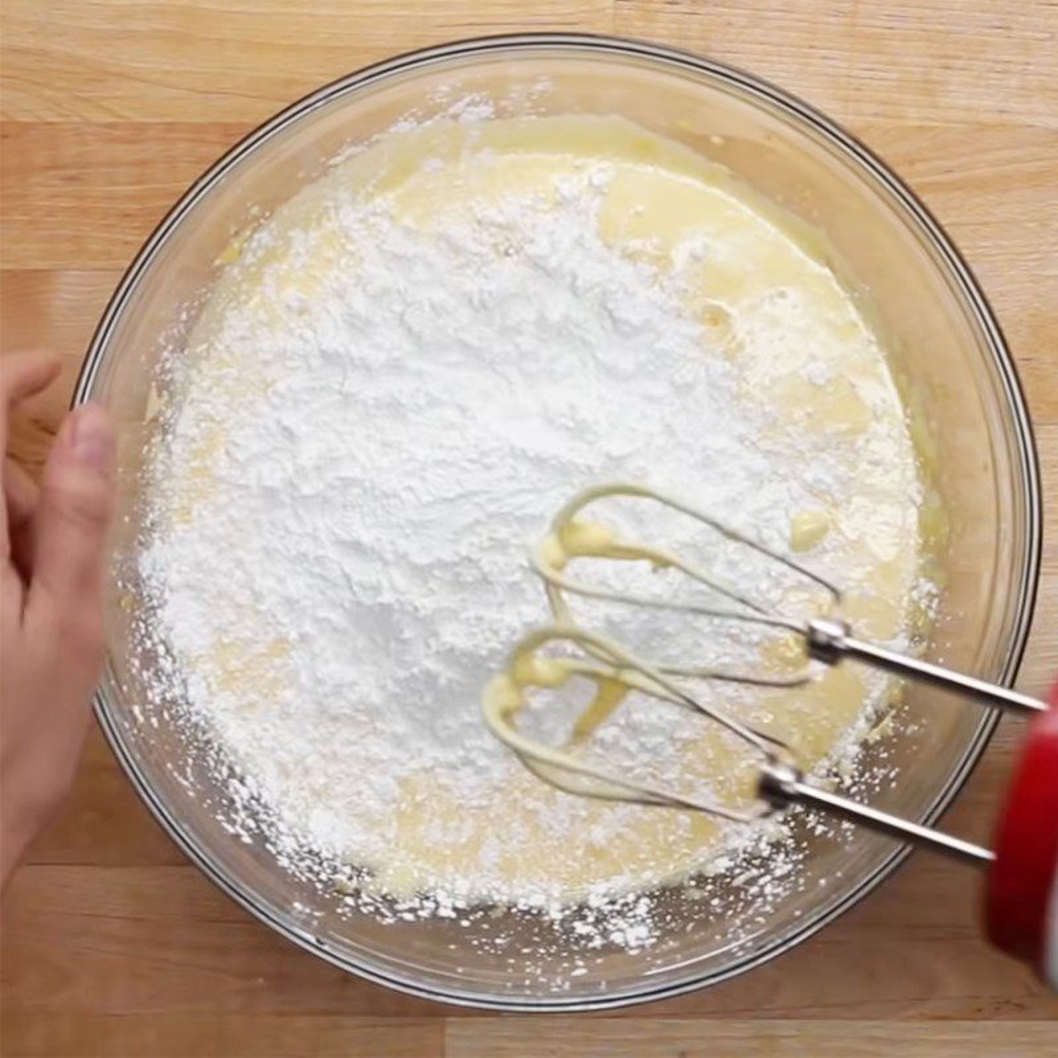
From the camera, how far is the metal beater located at (671, 679)? A rough figure will do.
0.58 metres
Give me the range from the camera to the bowl rim. A rough figure will do.
0.61 metres
Under 0.8 metres from the camera, the point at (363, 569)?
yes
What's the range from the camera to the glass mixing bowl? A rough figure will do.
0.62 metres
